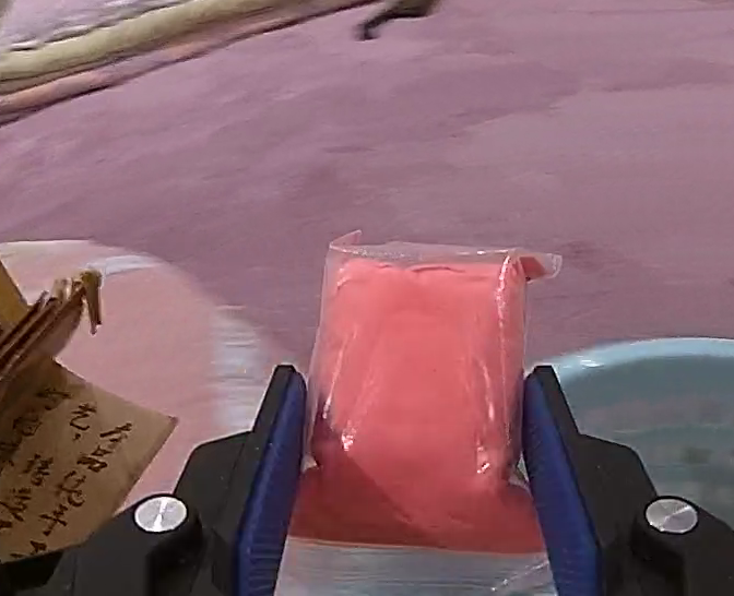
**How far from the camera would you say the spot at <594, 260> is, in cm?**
Its depth is about 60.7 cm.

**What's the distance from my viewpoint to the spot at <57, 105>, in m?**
Somewhere near 1.407 m.

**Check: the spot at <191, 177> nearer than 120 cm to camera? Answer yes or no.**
yes

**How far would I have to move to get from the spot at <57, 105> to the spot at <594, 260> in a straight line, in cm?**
roughly 129.9 cm

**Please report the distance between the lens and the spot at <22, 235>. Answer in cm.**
Somewhere near 91.5 cm.

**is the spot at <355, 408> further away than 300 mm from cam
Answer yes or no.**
no

